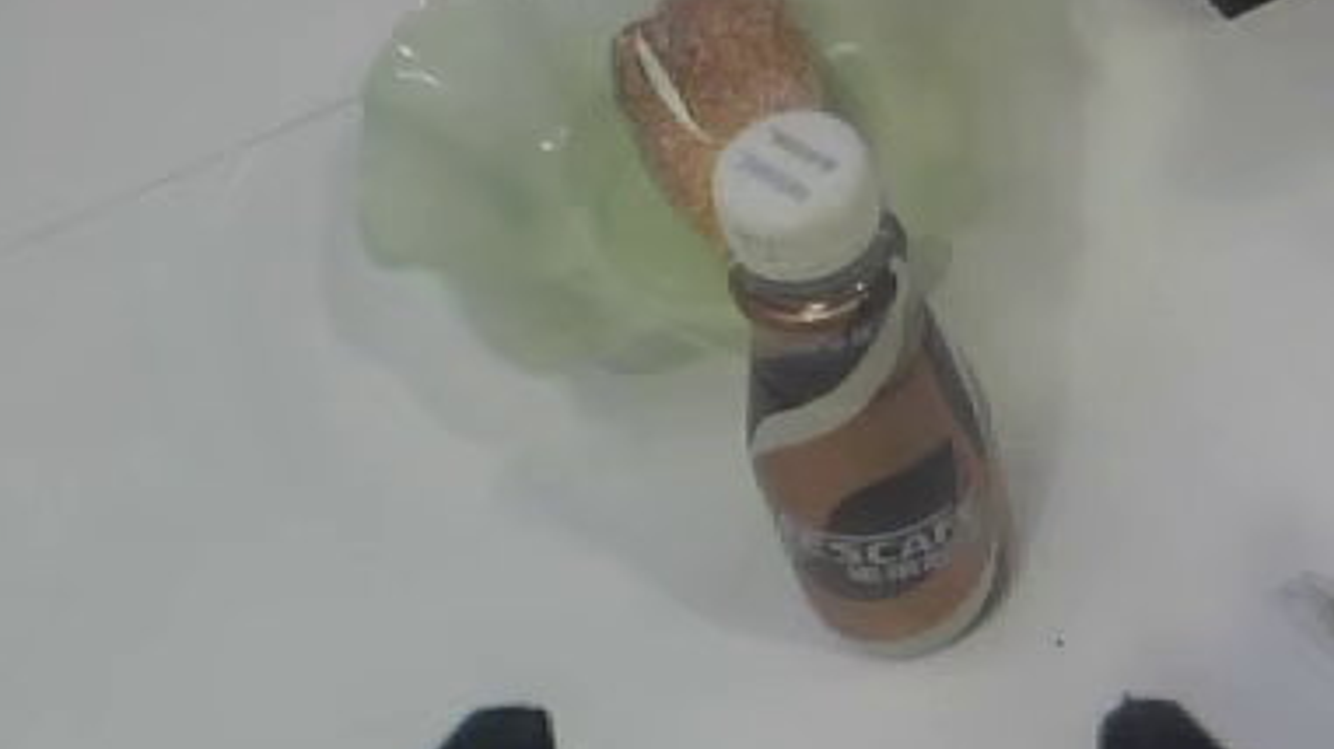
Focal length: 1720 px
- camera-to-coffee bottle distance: 36.7 centimeters
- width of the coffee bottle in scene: 4.7 centimeters
